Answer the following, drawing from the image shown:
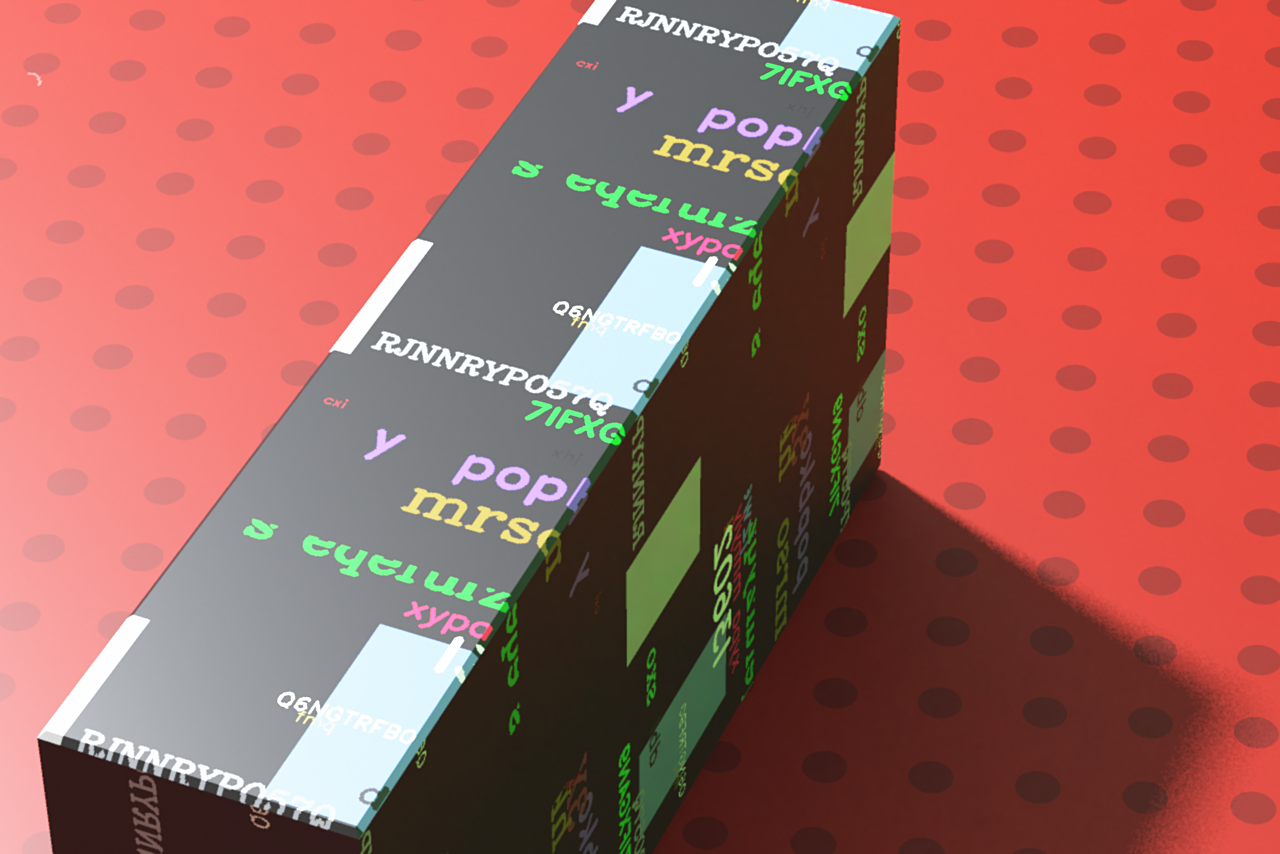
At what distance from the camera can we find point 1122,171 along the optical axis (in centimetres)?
69.5

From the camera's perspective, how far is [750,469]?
574 mm

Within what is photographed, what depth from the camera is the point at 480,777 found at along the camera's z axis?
501 mm

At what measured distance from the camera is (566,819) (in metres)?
0.537

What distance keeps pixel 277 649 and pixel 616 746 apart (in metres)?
0.073

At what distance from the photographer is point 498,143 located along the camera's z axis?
563 millimetres

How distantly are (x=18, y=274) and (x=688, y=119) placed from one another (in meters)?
0.151

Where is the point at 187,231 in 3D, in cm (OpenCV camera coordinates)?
(-7.2, -3.1, 68.3)

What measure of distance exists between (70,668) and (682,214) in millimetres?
120

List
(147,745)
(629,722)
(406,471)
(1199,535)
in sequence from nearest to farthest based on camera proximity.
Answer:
(147,745) < (406,471) < (629,722) < (1199,535)

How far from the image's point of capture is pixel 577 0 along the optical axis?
0.732 m

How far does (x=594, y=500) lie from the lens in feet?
1.688

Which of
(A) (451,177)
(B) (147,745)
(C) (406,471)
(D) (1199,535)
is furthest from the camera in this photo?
(A) (451,177)

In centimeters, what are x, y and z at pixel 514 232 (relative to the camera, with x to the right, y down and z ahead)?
(-1.6, -2.5, 54.8)

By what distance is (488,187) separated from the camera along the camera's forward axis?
0.556 metres

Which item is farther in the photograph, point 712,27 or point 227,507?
point 712,27

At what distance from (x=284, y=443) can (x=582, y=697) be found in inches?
1.96

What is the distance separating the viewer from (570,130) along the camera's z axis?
56.5 centimetres

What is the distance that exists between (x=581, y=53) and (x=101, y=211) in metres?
0.135

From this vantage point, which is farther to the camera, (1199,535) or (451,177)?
(451,177)

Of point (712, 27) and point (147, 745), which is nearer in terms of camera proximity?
point (147, 745)

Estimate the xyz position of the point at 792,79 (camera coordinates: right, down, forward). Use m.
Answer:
(0.021, -0.047, 0.574)
